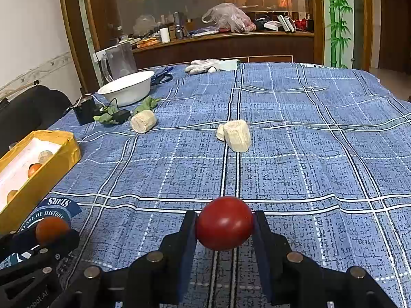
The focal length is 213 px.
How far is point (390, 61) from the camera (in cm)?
246.5
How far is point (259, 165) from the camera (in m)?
0.228
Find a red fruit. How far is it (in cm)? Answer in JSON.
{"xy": [225, 228], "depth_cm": 9.6}
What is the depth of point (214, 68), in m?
0.512
